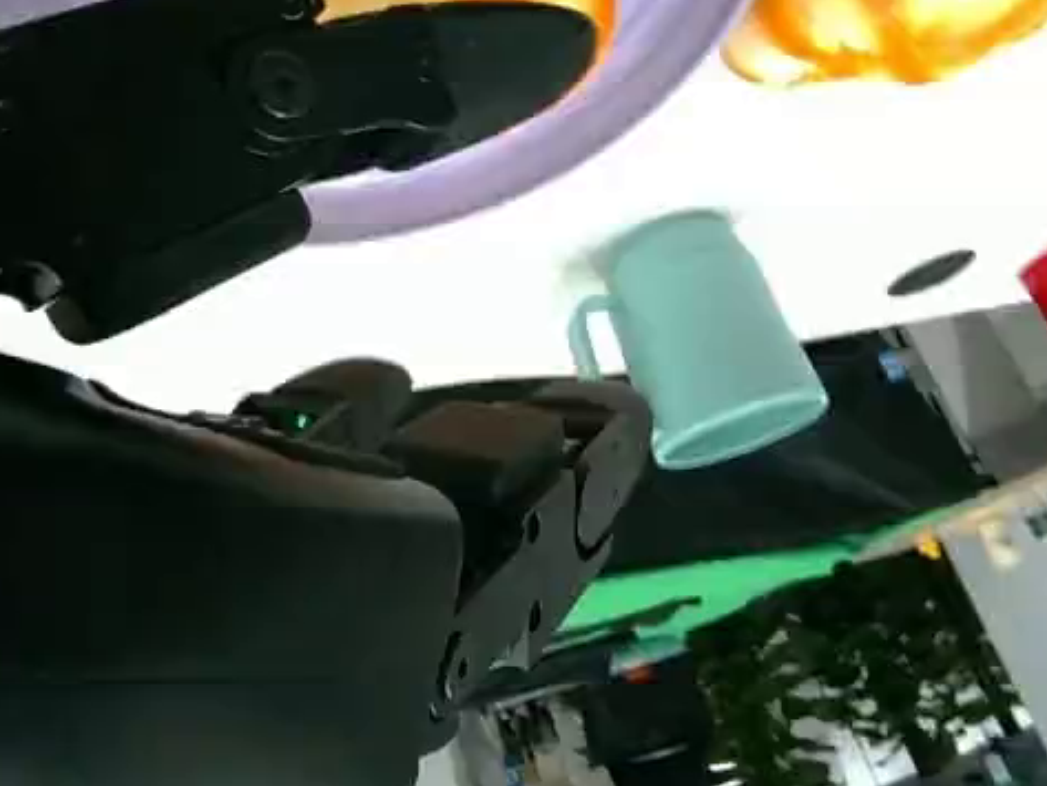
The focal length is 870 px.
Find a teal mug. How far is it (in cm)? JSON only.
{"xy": [718, 366], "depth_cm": 35.3}
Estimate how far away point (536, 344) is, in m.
0.480
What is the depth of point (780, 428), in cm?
39.3
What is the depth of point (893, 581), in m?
3.624
